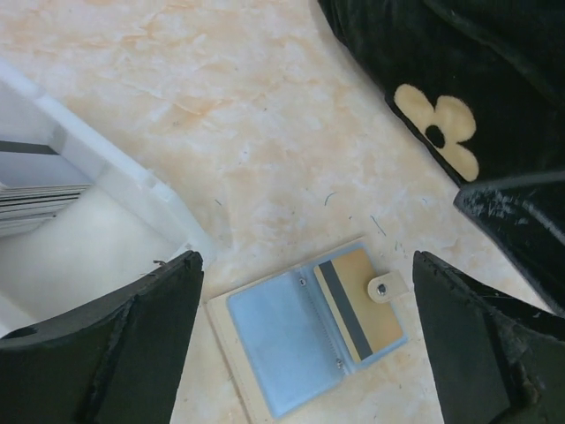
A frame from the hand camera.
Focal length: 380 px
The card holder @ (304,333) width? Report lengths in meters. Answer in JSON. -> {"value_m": 0.100}
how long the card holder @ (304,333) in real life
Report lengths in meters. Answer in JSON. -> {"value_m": 0.142}
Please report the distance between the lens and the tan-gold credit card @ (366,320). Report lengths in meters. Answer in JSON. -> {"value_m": 0.325}
